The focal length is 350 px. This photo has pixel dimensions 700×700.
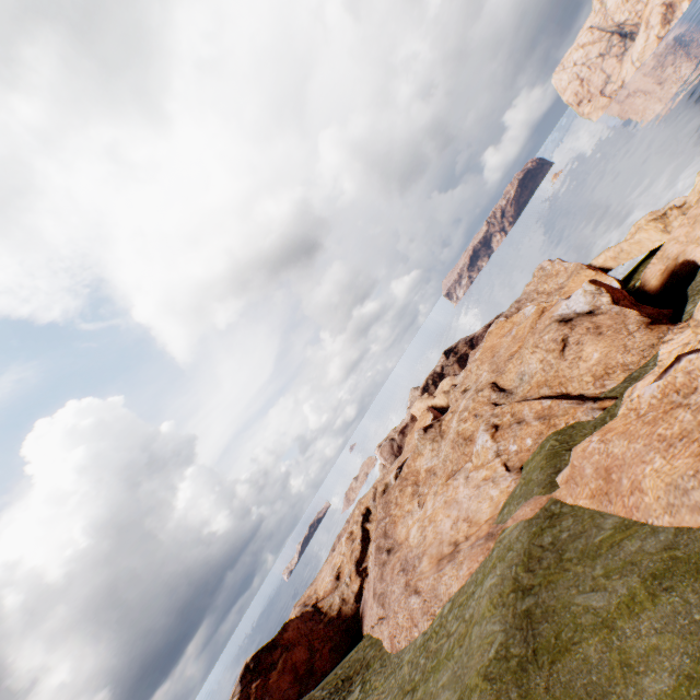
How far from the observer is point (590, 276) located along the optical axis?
161 feet

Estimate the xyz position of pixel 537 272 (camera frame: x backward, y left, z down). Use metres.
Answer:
(-64.12, -34.37, -14.13)

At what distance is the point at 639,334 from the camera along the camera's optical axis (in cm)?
2366

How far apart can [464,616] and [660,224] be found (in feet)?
162

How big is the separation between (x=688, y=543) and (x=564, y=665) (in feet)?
15.5

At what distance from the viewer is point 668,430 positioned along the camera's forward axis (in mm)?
11906

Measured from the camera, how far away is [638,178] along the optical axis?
68.2m

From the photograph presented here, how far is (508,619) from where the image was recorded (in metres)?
12.8

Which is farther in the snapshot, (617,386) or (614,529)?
(617,386)

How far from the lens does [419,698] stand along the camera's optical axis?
15.3m

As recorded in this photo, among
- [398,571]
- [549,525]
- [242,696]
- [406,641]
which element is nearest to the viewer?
[549,525]

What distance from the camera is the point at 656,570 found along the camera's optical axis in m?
9.52

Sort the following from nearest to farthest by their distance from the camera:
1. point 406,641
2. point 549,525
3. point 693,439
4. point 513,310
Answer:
1. point 693,439
2. point 549,525
3. point 406,641
4. point 513,310

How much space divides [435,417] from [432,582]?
47.9 m

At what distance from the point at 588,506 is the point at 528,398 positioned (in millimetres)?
16265

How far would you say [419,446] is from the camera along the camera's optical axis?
5225cm

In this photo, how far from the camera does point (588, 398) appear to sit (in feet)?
80.6

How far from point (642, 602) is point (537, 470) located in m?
13.0

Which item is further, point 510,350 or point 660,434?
point 510,350

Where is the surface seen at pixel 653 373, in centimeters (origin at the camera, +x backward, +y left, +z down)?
(-1647, -1428, 111)

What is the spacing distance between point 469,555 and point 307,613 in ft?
127

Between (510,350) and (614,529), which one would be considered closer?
(614,529)

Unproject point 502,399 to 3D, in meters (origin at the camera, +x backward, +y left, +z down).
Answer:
(-33.69, -14.69, 4.79)
